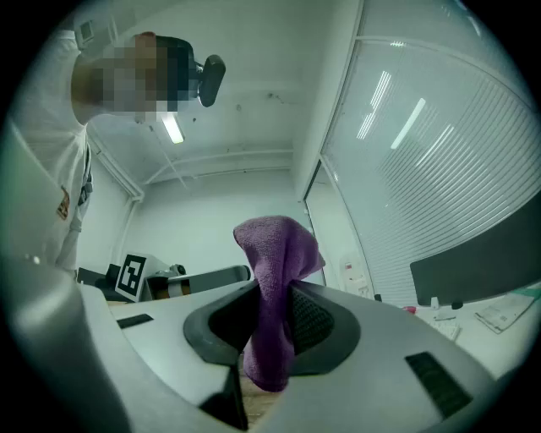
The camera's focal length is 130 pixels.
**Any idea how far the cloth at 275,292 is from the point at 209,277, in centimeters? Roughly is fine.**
Just about 9 centimeters.

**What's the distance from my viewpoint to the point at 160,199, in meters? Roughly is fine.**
2.46 meters or so.

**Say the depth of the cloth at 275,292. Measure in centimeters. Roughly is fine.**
Depth: 9 centimeters.

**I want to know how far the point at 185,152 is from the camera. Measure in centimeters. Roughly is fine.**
Its depth is about 238 centimeters.

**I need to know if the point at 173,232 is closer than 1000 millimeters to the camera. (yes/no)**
no

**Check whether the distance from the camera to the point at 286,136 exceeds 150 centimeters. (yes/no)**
yes

